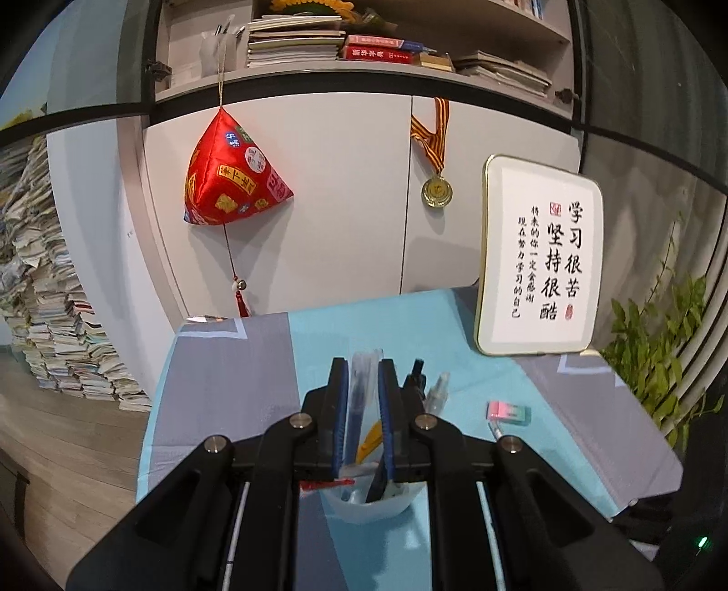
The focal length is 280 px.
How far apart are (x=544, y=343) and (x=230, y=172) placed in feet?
1.551

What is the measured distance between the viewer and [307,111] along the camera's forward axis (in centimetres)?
39.9

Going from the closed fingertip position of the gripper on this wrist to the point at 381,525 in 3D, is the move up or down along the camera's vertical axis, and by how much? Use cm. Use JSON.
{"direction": "down", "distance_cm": 14.1}

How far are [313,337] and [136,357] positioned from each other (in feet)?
1.863

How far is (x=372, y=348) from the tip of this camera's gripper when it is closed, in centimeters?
19.4

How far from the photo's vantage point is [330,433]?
0.242 feet

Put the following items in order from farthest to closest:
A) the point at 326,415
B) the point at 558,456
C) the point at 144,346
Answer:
the point at 144,346, the point at 558,456, the point at 326,415

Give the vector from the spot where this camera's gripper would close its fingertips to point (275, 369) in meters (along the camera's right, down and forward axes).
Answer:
(-0.100, 0.046, 0.161)

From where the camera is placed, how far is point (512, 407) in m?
0.237

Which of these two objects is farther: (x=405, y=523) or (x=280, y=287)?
(x=280, y=287)

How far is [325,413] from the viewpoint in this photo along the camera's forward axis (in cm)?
8.3

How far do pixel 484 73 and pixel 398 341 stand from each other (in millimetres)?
705

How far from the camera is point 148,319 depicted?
0.479 metres

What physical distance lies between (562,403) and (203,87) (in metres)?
0.724

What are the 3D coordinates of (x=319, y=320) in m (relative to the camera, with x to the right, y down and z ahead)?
(-0.060, 0.031, 0.363)

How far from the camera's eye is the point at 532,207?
27.4 cm

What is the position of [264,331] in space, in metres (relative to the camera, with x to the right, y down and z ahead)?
(-0.131, 0.044, 0.343)

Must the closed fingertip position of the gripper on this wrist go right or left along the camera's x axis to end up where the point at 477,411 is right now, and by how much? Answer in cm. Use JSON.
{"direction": "right", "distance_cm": 11.3}

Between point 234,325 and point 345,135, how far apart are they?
1.211 feet

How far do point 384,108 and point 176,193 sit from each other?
0.419m

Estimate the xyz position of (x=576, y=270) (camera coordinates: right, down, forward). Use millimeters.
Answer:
(270, -34, 281)

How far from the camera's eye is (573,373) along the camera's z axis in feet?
0.897

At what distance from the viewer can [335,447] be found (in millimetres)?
70

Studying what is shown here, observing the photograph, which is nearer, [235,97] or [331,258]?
[235,97]

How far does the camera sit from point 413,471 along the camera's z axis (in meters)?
0.067

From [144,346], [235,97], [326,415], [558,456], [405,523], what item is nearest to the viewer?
[326,415]

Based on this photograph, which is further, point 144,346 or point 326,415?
point 144,346
